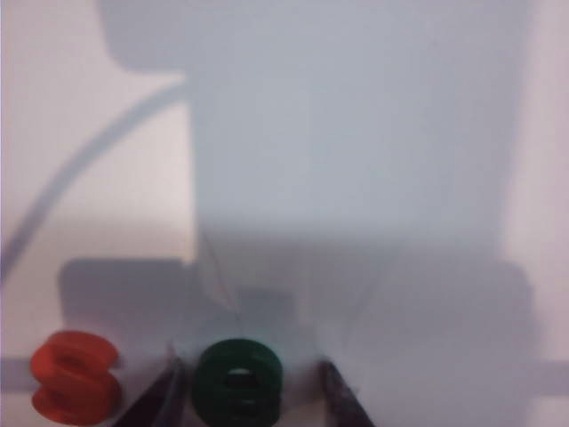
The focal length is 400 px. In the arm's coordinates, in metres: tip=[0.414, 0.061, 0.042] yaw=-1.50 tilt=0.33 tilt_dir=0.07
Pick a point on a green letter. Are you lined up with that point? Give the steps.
Green letter: at (236, 379)
Spot straight below the gripper: (252, 366)
Offset right in the image ≈ -0.004 m
Offset up in the image ≈ -0.005 m
Image right, in the arm's axes = (cos(yaw), sin(yaw)) = (cos(-1.50), sin(-1.50)) = (0.071, -0.997)
Image up, in the arm's axes = (-sin(yaw), cos(yaw)) = (0.997, 0.071)
Move = offset right × image right + offset up × image up = -0.004 × (0.071, -0.997) + (-0.005) × (0.997, 0.071) = (-0.005, 0.004) m
Target = tip + move = (0.414, 0.061) + (-0.005, 0.004) = (0.409, 0.065) m
Distance to move = √((-0.005)² + 0.004²) = 0.006 m
Lined up (within 0.02 m)? 0.006 < 0.02, so yes
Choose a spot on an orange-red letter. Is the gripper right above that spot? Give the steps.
Orange-red letter: at (76, 377)
Spot straight below the gripper: (252, 366)
Offset right in the image ≈ -0.042 m
Offset up in the image ≈ -0.004 m
Image right, in the arm's axes = (cos(yaw), sin(yaw)) = (cos(-1.50), sin(-1.50)) = (0.071, -0.997)
Image up, in the arm's axes = (-sin(yaw), cos(yaw)) = (0.997, 0.071)
Move = offset right × image right + offset up × image up = -0.042 × (0.071, -0.997) + (-0.004) × (0.997, 0.071) = (-0.007, 0.042) m
Target = tip + move = (0.414, 0.061) + (-0.007, 0.042) = (0.407, 0.103) m
Distance to move = √((-0.007)² + 0.042²) = 0.043 m
Lined up (within 0.02 m)? 0.043 ≥ 0.02, so no
